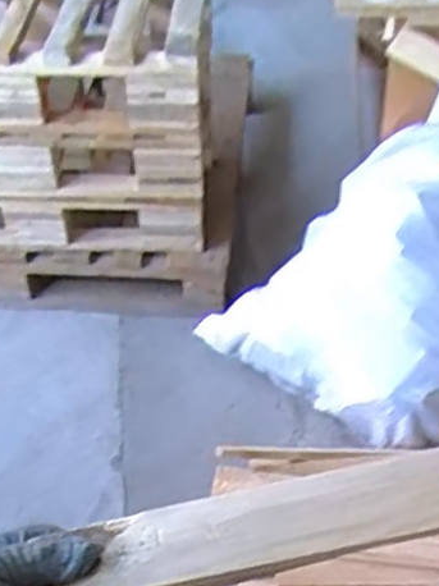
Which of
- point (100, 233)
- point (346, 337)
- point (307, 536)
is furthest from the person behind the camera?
point (100, 233)

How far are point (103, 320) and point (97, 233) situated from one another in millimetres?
176

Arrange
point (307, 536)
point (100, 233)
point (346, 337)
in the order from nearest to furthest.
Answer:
point (307, 536), point (346, 337), point (100, 233)

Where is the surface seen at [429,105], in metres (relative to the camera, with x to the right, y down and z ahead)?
(0.353, -0.308, 1.418)

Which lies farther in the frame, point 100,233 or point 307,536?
point 100,233

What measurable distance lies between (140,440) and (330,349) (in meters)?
0.390

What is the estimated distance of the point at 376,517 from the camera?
50.4 centimetres

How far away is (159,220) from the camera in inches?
61.94

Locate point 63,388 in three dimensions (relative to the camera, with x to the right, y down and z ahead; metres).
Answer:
(-0.299, 0.183, 1.504)

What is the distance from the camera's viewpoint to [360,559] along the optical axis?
39.08 inches

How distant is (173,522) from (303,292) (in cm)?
90.6

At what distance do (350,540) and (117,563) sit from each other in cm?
15.2

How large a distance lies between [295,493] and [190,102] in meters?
1.003

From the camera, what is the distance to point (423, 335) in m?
1.212

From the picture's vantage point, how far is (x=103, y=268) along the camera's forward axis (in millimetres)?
1638

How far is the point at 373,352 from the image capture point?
4.185 ft

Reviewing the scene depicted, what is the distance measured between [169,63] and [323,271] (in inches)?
16.57

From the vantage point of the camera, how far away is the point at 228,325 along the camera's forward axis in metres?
1.460

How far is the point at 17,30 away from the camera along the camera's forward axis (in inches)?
61.98

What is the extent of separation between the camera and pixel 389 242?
129.6cm

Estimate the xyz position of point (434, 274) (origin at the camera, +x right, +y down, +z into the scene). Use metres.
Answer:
(0.322, -0.024, 1.217)

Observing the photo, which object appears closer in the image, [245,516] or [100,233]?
[245,516]
